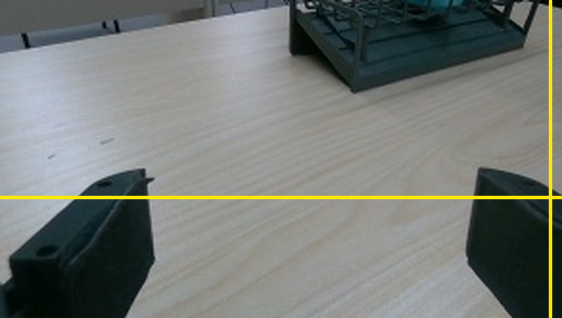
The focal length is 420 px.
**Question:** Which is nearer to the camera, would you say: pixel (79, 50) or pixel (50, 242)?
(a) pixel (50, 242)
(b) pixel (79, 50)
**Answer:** (a) pixel (50, 242)

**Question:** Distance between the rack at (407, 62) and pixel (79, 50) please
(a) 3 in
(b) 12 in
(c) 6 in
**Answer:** (b) 12 in

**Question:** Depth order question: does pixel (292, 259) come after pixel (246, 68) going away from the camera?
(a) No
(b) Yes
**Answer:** (a) No

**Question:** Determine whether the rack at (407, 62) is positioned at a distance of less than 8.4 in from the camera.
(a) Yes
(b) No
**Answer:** (b) No

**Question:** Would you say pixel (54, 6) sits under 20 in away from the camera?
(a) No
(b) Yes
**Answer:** (a) No

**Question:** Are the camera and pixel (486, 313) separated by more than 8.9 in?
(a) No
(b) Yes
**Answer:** (a) No

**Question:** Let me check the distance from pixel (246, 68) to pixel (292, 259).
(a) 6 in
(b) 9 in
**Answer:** (b) 9 in

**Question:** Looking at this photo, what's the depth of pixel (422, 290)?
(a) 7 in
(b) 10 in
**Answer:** (a) 7 in

